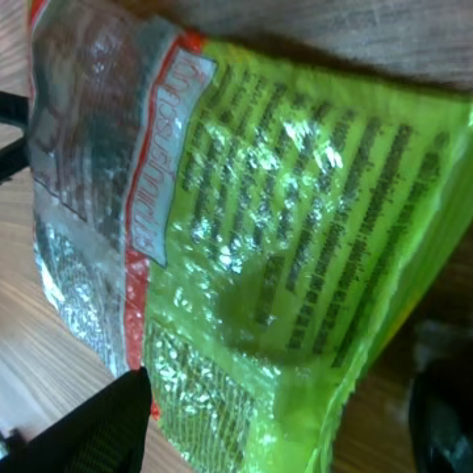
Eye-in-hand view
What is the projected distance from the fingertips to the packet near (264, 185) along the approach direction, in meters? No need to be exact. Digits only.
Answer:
0.01
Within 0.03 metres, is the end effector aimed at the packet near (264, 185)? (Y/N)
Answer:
N
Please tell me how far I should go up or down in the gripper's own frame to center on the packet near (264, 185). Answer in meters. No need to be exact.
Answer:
up by 0.05
